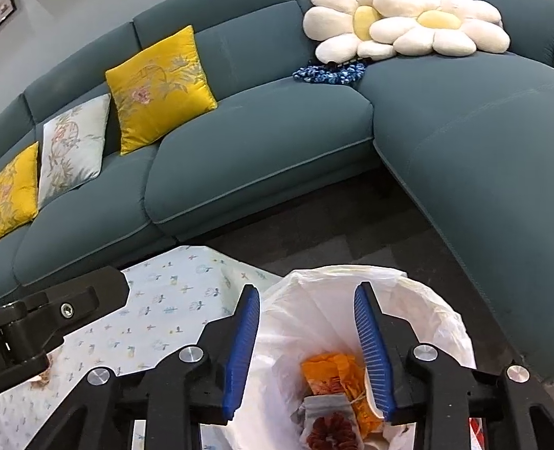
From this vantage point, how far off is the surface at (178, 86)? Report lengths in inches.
40.7 inches

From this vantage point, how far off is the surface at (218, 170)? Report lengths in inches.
32.9 inches

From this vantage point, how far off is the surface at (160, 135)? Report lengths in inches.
43.5 inches

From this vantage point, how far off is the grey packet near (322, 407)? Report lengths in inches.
15.6 inches

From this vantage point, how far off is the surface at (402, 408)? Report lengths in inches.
2.5 inches

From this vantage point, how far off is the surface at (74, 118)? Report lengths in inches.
42.6 inches

